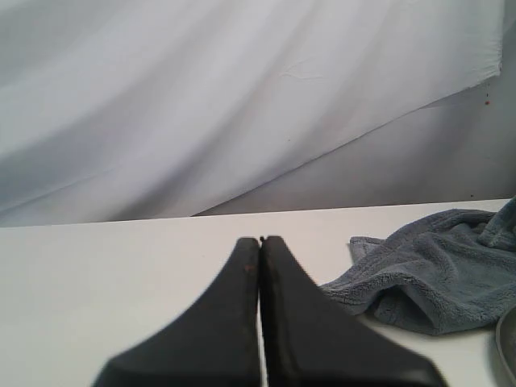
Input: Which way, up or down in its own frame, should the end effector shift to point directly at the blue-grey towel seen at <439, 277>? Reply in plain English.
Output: It's down.
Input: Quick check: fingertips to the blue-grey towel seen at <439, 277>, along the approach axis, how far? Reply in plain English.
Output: Approximately 216 mm.
